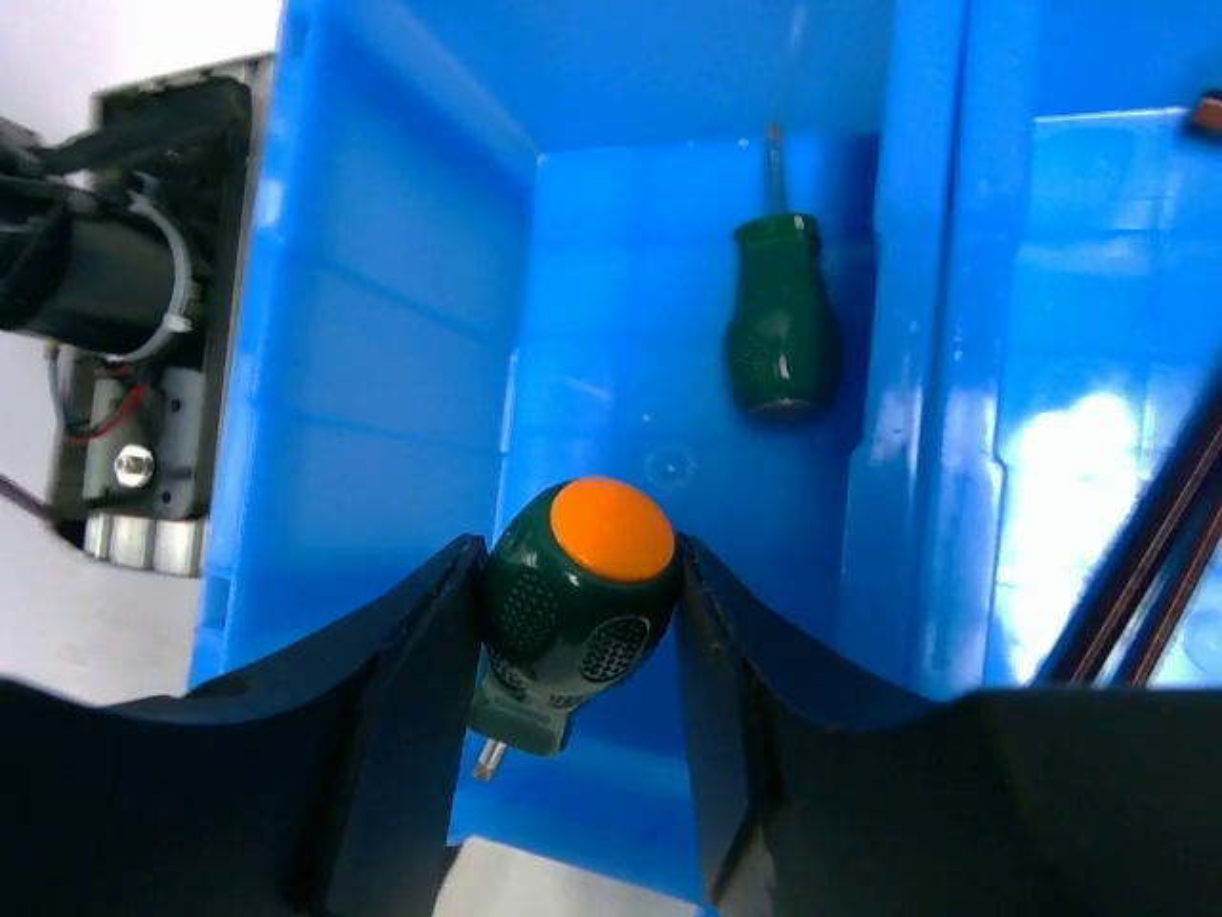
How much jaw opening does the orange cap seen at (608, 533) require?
23 mm

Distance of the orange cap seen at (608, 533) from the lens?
127 mm

